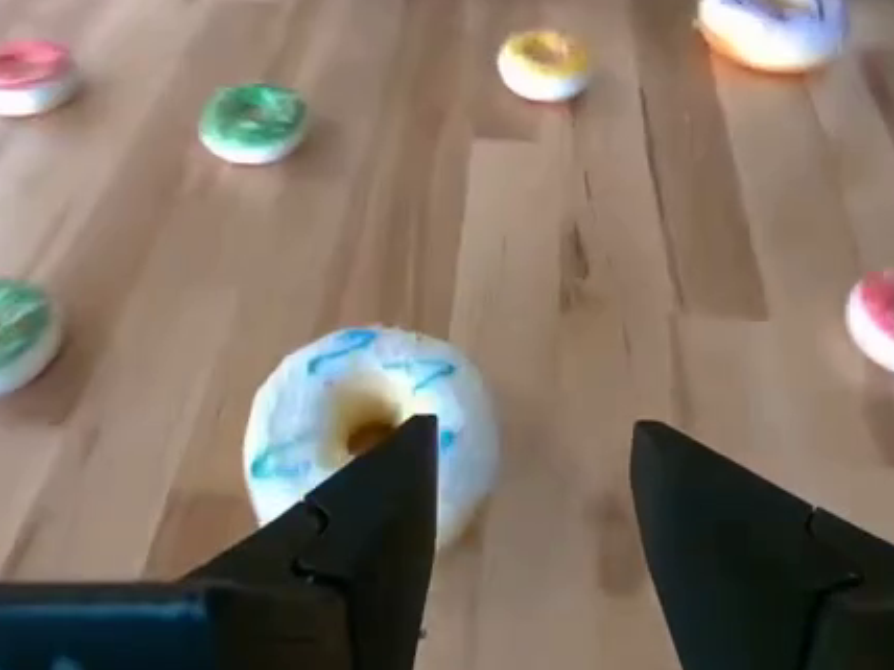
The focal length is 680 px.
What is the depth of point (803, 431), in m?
0.26
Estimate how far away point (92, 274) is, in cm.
28.6
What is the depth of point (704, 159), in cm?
35.1
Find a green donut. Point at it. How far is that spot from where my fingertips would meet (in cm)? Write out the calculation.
Where the fingertips would meet: pixel (550, 454), depth: about 11.0 cm
Green donut: pixel (253, 122), depth: about 32.7 cm
Forward = object depth - fingertip depth = 32.7 - 11.0 = 21.7 cm
Right of the fingertips: about -12.4 cm
Down from the fingertips: about -12.3 cm
Total distance = sqrt(forward^2 + right^2 + down^2) = sqrt(21.7^2 + (-12.4)^2 + (-12.3)^2) = 27.9 cm
